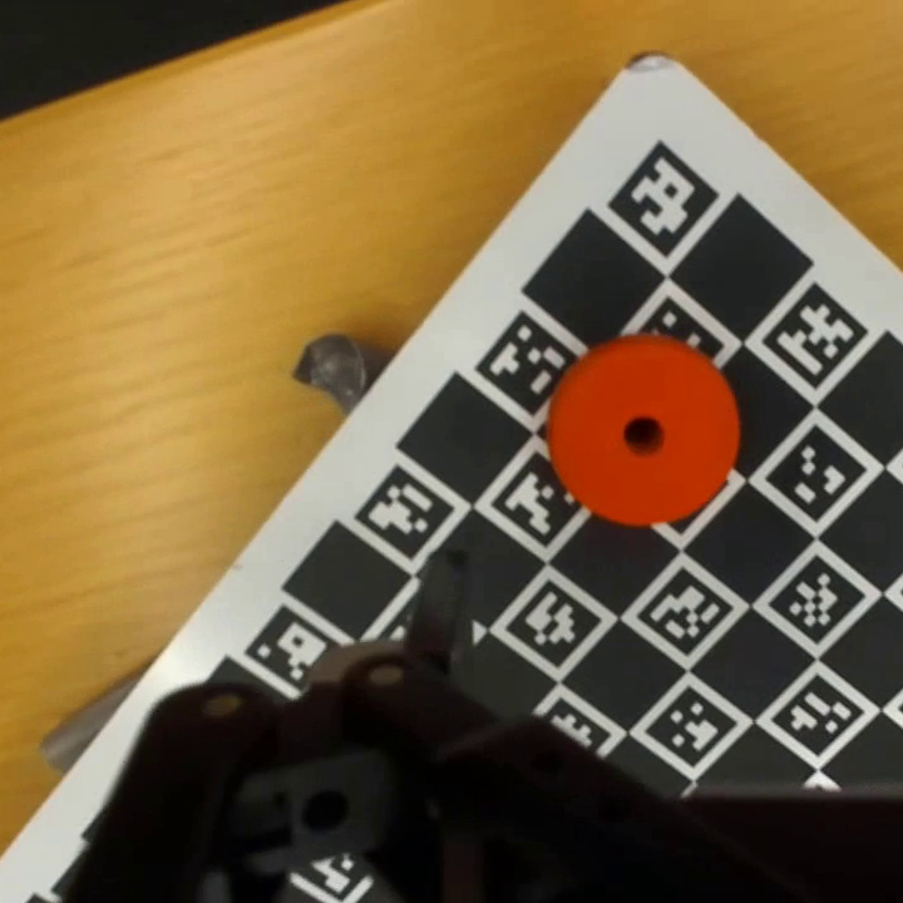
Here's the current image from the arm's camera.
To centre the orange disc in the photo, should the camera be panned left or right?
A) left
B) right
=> B)
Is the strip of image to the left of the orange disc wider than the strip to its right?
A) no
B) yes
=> B)
